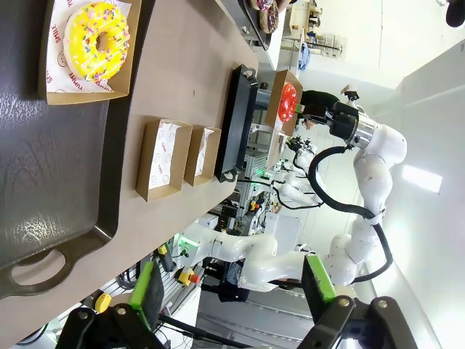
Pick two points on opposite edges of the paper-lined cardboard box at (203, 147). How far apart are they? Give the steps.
True span ~ 15.1 cm
Edge pixels: (197, 185), (207, 127)
Span in pixels = sqrt((207 - 197)**2 + (185 - 127)**2) = 59 px
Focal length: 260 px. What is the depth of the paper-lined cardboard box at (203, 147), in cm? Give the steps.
Distance = focal length * true span / span in pixels = 260 * 15.1 / 59 = 66.5 cm
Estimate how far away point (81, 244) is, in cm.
31.2
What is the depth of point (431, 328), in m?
1.509
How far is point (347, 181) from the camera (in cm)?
437.6
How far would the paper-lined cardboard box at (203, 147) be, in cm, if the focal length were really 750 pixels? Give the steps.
Distance = focal length * true span / span in pixels = 750 * 15.1 / 59 = 191.9 cm
